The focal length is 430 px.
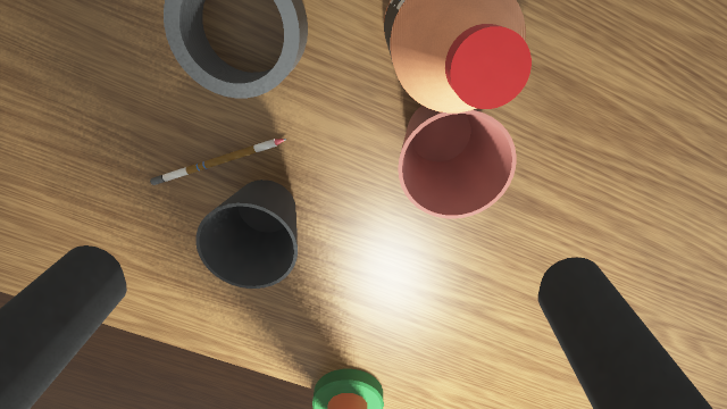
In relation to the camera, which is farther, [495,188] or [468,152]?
[468,152]

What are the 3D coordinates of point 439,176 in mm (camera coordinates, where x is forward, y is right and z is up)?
(381, 67, 25)

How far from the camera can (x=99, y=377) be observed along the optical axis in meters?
1.701

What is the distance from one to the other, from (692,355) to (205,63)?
624 mm

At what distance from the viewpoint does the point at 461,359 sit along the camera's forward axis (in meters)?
0.523

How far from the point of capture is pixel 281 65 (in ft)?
1.055

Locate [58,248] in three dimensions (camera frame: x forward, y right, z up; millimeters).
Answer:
(457, -326, -47)

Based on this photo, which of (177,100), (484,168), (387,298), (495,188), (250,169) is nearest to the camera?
(495,188)

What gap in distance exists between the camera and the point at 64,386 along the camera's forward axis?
1728 mm

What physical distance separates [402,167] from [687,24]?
0.871 feet

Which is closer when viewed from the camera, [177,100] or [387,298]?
[177,100]

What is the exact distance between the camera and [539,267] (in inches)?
18.11

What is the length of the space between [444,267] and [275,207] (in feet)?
0.664

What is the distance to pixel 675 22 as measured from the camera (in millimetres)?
348

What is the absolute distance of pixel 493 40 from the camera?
0.155 metres

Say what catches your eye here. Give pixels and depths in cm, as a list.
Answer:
- pen (216, 160): 40.1 cm
- bottle (471, 59): 15.8 cm
- cup (456, 161): 39.3 cm

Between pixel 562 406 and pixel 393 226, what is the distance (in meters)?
0.354

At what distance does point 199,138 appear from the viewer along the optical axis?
39.9 centimetres
